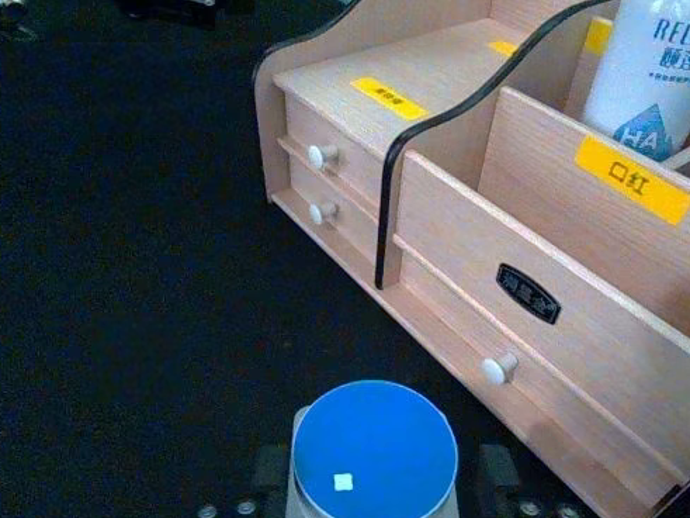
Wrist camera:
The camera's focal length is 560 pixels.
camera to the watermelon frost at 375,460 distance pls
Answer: About 150 millimeters from the camera.
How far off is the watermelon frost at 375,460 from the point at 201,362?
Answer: approx 143 millimeters
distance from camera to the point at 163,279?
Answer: The depth is 312 millimeters.
